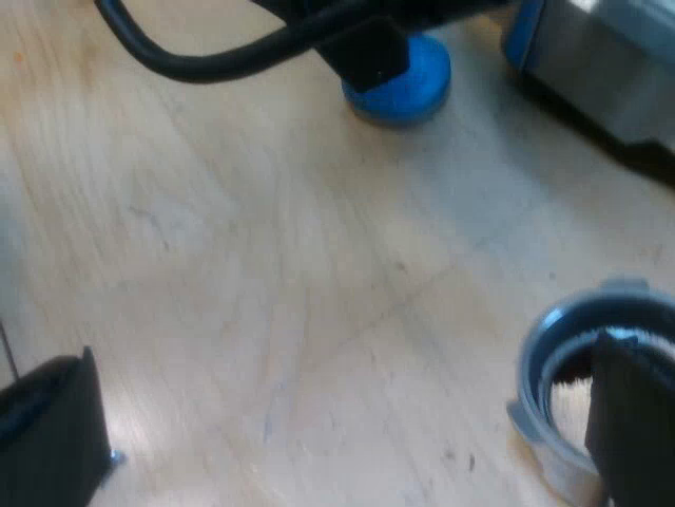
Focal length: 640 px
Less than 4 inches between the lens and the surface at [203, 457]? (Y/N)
N

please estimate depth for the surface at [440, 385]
22.4 centimetres

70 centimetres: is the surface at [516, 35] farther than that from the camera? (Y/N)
N

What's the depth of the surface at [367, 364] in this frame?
23.2 centimetres

